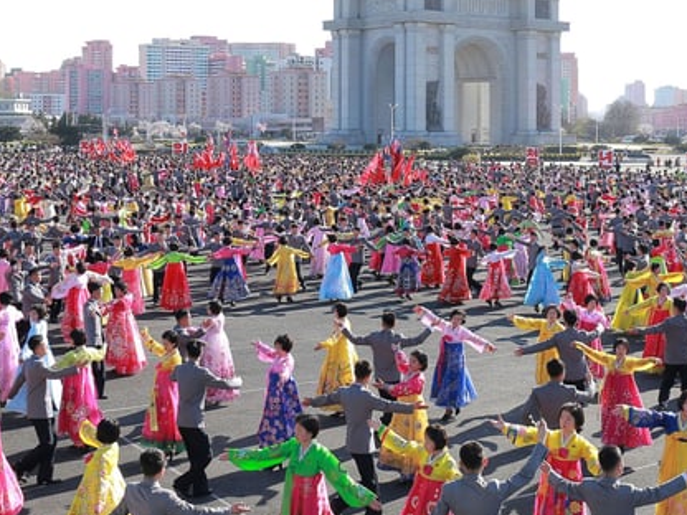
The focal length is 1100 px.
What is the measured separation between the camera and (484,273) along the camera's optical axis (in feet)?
79.2

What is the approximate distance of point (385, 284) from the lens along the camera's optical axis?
76.1 ft

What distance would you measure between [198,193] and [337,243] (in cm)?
1557

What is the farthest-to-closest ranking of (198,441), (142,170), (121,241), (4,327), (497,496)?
(142,170) > (121,241) > (4,327) > (198,441) > (497,496)

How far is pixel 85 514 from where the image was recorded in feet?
26.2

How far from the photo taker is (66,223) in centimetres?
2615

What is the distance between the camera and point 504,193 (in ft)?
113

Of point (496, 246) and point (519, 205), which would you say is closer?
point (496, 246)

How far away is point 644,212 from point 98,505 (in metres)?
21.5

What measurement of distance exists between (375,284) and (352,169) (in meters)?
29.2

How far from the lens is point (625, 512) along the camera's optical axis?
668 centimetres

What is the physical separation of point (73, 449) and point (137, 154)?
2722 inches

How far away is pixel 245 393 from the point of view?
536 inches

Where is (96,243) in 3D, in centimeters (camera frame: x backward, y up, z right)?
(-2151, 28, -481)

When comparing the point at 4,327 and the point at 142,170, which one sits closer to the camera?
the point at 4,327

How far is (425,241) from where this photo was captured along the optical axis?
72.0ft

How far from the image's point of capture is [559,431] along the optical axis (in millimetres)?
8006

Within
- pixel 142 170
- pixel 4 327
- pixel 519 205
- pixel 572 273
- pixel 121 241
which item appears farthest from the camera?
pixel 142 170

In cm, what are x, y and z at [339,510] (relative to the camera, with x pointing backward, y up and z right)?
(-924, -211, -3)

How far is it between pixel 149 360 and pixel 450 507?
31.4 feet

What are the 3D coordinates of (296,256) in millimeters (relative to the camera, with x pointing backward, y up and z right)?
(-21620, 19, -924)

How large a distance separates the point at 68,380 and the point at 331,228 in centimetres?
1353
